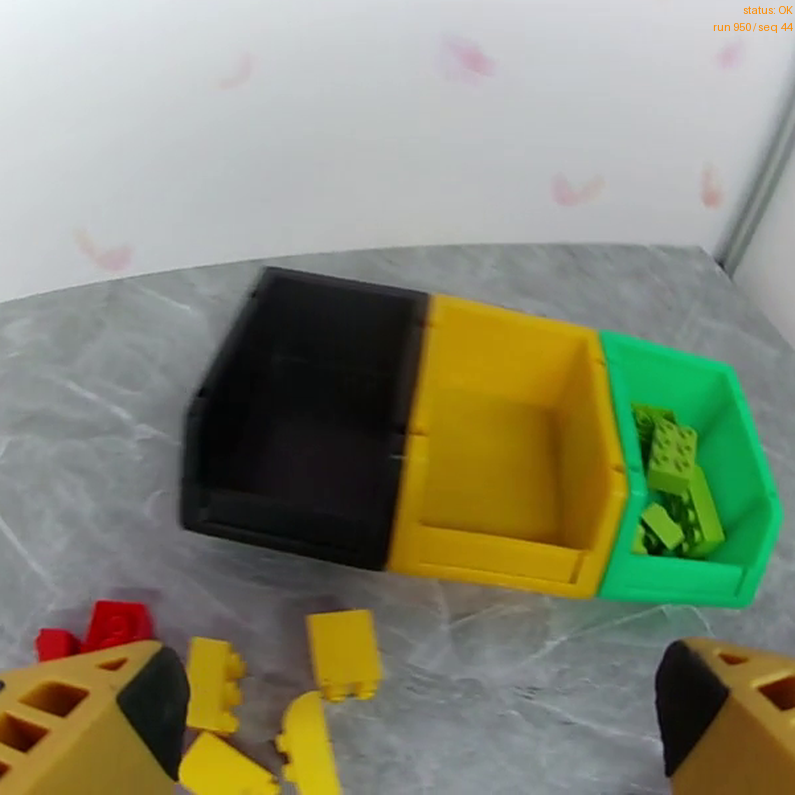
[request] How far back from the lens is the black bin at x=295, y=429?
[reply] ~37.7 cm.
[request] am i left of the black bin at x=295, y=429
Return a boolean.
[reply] False
